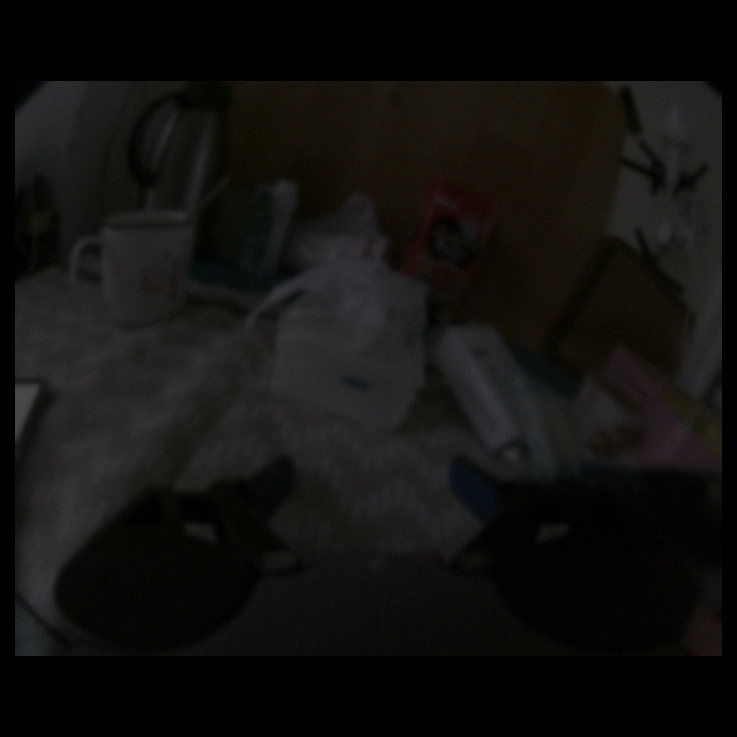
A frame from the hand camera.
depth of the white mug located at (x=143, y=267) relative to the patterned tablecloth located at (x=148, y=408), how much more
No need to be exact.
4 centimeters
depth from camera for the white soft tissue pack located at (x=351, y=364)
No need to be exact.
18 centimeters
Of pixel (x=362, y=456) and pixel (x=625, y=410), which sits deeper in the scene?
pixel (x=625, y=410)
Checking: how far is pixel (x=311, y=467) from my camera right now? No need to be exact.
15 centimeters
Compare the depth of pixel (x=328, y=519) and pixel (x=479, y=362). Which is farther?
pixel (x=479, y=362)
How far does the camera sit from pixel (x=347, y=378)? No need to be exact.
18 centimeters
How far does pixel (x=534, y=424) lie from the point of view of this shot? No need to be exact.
17 centimeters
